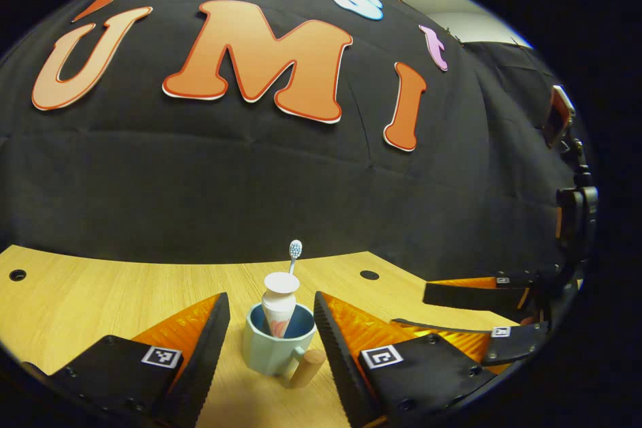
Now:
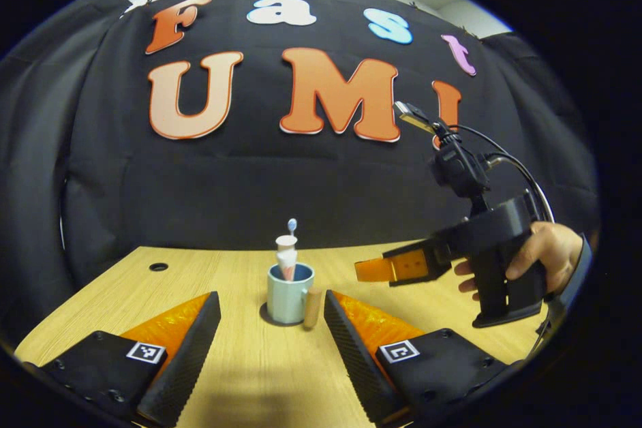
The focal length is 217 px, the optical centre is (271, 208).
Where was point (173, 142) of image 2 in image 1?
[43, 114]
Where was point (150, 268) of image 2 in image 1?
[11, 276]
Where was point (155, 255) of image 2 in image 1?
[18, 260]
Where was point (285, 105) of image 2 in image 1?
[177, 61]
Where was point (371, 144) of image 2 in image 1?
[297, 124]
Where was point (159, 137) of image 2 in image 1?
[34, 109]
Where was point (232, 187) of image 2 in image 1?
[90, 174]
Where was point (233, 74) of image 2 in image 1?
[129, 29]
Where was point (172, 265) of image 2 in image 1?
[31, 273]
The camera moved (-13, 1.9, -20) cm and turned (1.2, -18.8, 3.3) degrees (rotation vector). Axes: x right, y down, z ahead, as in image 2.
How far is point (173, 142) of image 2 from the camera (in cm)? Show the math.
Match in image 1: (43, 114)
Lens distortion: too large to triangulate
Depth ≈ 57.5 cm
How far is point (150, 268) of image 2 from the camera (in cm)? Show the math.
Match in image 1: (11, 276)
Lens distortion: too large to triangulate
Depth ≈ 53.1 cm
